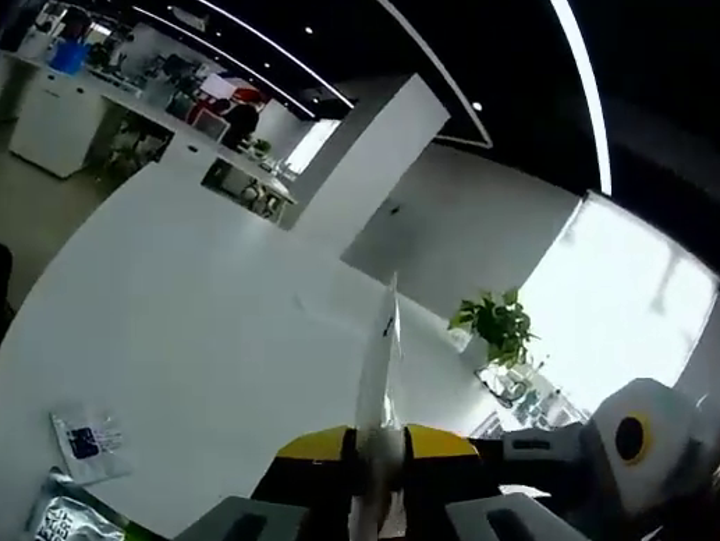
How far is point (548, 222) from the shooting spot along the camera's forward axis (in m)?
2.37

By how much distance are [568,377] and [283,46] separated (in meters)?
5.46

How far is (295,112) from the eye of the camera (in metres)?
4.97

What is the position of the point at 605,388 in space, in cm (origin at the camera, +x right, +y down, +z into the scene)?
(197.6, 90.5, 160.9)

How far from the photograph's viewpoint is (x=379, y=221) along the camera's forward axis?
12.099 feet

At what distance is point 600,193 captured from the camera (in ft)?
6.83

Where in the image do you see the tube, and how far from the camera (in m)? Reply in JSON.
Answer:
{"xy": [380, 359], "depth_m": 0.114}

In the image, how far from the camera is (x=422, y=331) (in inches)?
44.14

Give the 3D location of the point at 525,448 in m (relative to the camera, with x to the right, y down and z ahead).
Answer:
(0.101, 0.106, 0.134)

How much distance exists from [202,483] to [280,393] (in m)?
0.17

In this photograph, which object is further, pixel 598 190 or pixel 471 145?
pixel 471 145

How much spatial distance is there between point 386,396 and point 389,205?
3708 mm

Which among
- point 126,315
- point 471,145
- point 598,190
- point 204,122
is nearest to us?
point 126,315

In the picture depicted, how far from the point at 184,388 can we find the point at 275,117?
5.59 m

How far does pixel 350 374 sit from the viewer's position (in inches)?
18.72

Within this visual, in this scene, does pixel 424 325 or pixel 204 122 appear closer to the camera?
pixel 424 325

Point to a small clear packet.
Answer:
[87,444]

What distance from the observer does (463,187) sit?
309.8cm

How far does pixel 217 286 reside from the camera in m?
0.44
